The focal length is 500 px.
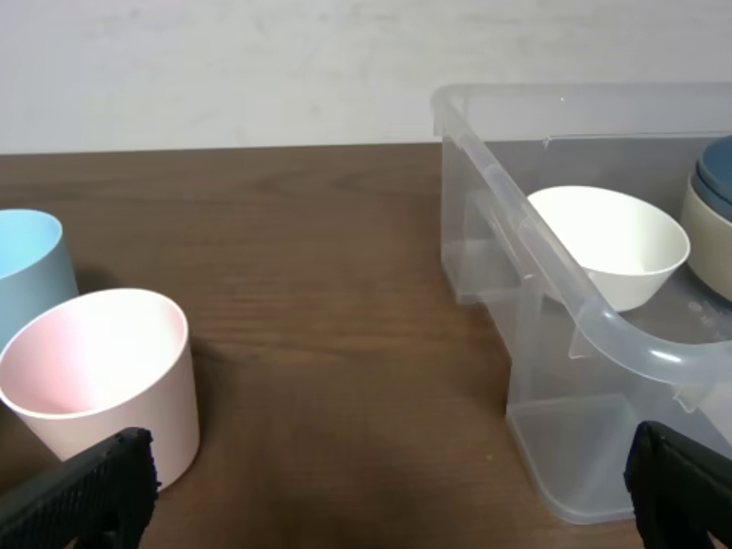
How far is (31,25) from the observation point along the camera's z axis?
488mm

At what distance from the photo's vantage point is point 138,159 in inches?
21.91

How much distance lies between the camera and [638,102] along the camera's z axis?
0.362 m

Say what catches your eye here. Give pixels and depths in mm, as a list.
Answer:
- pink cup [96, 374]: 258 mm

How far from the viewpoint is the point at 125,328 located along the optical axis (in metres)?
0.255

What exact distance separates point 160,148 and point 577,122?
17.54 inches

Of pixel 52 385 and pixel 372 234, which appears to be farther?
pixel 372 234

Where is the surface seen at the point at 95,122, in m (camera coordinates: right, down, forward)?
(-0.296, -0.166, 0.549)

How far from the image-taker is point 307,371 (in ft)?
1.037

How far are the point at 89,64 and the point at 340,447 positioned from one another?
18.75 inches

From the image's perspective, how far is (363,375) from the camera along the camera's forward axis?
0.314 metres

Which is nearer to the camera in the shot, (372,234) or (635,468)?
(635,468)

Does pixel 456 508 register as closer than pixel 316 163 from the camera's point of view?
Yes

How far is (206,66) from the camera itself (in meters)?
0.522

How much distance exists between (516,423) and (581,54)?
1.491ft

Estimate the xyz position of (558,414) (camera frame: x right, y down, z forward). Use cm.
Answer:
(8.8, 6.4, 22.4)

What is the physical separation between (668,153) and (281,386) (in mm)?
348

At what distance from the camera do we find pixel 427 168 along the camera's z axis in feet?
1.795
